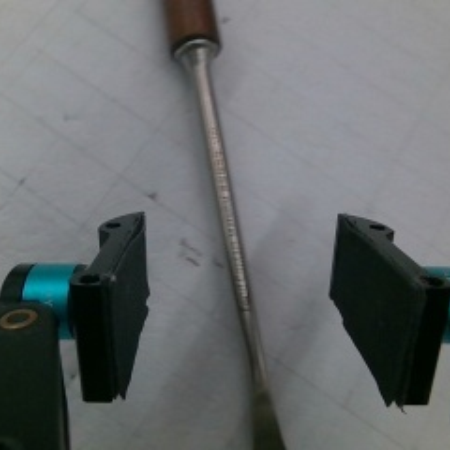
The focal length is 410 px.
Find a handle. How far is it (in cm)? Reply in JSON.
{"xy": [184, 29], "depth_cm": 12.6}
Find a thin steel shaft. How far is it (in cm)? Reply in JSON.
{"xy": [195, 53], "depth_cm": 12.9}
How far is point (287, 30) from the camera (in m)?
0.147
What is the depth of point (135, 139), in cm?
13.3
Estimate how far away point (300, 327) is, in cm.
12.6
